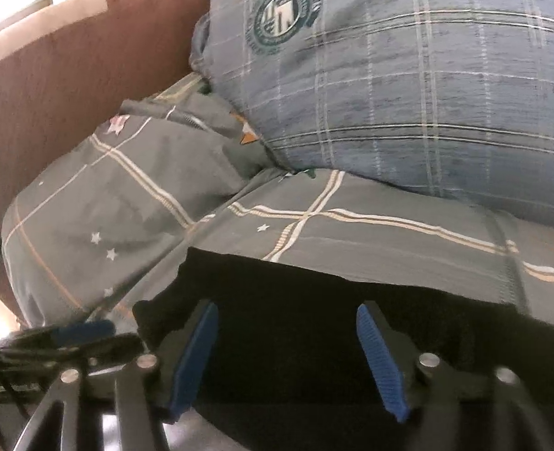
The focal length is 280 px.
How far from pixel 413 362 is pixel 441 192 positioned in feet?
1.074

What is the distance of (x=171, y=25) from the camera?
0.551 m

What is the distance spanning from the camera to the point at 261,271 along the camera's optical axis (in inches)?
9.30

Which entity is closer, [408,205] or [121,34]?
[408,205]

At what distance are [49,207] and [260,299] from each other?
0.358 m

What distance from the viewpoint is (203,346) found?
96 millimetres

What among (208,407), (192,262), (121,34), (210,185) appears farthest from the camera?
(121,34)

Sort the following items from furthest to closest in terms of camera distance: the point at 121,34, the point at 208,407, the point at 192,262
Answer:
1. the point at 121,34
2. the point at 192,262
3. the point at 208,407

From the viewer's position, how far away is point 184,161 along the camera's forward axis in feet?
1.382

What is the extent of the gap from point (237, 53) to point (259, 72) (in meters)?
0.075

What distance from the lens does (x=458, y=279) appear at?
0.205 m

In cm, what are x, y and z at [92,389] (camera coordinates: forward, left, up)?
(6.1, 5.7, -4.9)

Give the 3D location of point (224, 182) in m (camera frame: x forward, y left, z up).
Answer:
(0.436, 0.084, 0.067)

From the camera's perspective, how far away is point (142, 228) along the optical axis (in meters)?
0.353

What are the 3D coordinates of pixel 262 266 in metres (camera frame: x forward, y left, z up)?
(0.241, 0.012, -0.035)

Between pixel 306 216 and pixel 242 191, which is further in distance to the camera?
pixel 242 191

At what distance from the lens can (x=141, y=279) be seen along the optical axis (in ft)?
1.019

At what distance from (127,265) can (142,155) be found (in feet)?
0.620

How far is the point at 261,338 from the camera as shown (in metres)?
0.187

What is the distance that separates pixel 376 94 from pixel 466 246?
22.4cm

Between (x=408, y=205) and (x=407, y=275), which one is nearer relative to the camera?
(x=407, y=275)

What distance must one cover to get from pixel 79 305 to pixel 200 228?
0.194 m

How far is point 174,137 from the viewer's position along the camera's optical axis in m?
0.434
